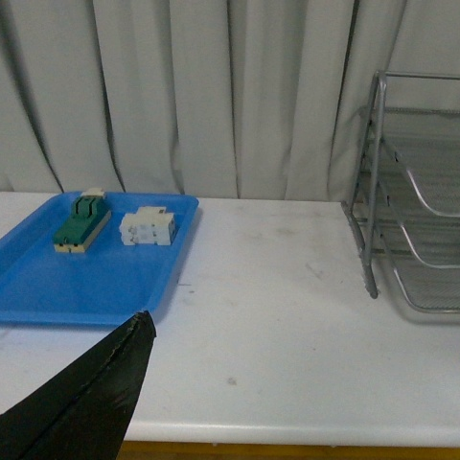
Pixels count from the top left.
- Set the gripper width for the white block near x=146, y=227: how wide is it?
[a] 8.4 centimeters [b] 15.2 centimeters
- [a]
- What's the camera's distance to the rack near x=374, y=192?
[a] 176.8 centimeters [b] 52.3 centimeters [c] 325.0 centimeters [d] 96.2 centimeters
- [b]
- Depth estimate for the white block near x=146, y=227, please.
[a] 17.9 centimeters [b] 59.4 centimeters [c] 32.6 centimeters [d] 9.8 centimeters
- [b]
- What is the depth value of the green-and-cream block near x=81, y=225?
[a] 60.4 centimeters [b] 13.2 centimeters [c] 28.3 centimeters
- [a]
